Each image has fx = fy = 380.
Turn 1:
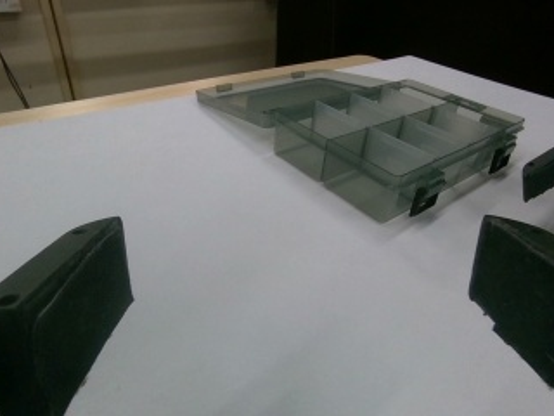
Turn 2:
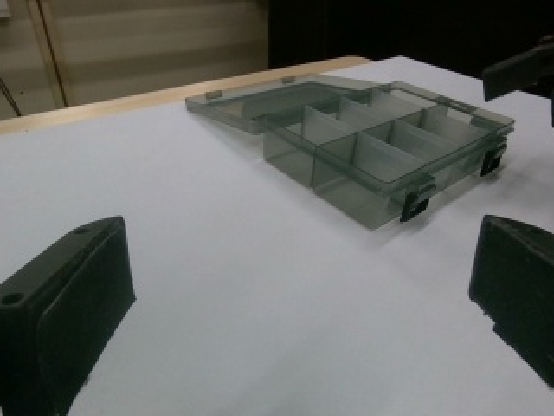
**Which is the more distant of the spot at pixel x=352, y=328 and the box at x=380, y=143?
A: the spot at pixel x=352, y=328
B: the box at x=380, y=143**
B

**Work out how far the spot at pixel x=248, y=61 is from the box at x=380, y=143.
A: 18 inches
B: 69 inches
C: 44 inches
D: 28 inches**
B

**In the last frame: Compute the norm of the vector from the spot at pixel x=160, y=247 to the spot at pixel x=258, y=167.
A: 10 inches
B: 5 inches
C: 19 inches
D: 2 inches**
B

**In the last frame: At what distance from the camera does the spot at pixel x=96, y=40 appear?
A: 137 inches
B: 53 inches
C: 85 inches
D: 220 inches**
B

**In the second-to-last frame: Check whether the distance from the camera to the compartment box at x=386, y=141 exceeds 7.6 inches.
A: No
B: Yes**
B

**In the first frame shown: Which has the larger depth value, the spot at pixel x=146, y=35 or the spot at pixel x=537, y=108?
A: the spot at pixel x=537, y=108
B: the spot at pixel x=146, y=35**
B

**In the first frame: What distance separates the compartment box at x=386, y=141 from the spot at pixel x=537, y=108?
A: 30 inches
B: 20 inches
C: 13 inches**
C

